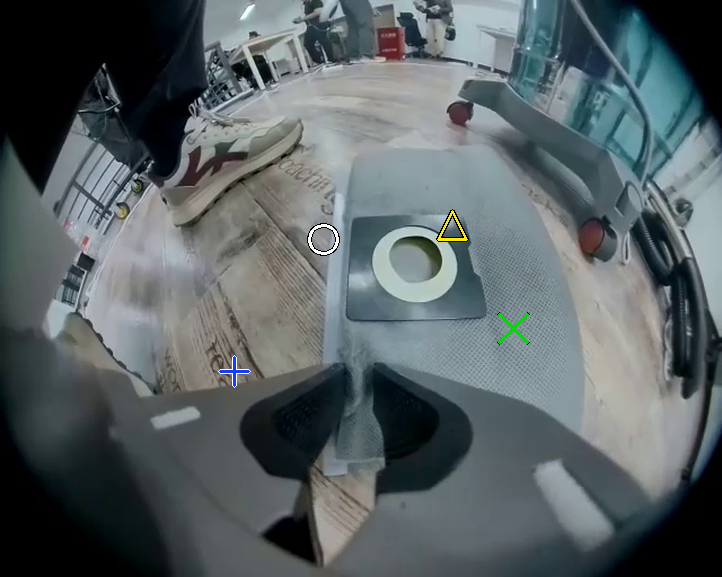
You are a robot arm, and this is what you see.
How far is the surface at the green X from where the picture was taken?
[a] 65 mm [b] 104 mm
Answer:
[b]
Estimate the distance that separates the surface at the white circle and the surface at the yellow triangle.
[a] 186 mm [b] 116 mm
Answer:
[b]
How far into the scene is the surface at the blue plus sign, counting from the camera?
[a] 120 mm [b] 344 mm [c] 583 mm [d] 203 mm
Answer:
[a]
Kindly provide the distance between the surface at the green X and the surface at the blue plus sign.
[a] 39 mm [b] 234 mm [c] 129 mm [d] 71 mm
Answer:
[b]
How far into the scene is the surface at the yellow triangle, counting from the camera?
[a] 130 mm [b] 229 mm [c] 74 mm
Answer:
[a]
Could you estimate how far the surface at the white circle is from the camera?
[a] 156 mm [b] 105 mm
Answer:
[a]
